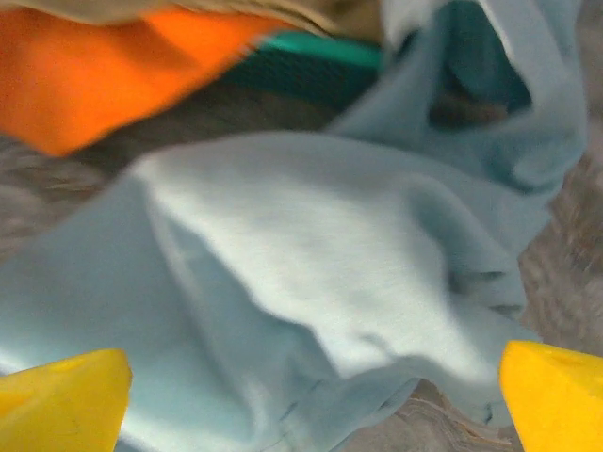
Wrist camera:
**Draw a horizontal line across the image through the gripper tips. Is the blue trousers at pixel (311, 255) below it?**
No.

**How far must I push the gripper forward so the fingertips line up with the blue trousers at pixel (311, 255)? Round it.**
Close to 8 centimeters.

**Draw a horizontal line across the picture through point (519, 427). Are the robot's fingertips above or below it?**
In the picture, the robot's fingertips are above point (519, 427).

